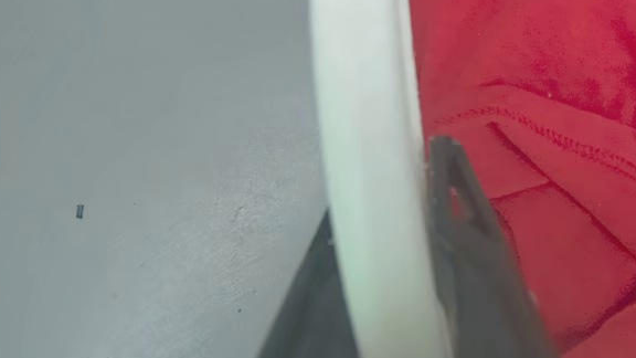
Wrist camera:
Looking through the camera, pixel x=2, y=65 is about 46.6 cm away.
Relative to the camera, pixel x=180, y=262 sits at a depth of 44.6 cm.
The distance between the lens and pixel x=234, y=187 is 44.1 cm.
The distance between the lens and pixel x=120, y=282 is 45.0 cm.
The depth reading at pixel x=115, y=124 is 45.7 cm.
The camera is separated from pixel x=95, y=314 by 44.9 cm.
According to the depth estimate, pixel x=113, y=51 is 45.9 cm from the camera.
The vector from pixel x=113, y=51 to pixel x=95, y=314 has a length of 20.2 cm.
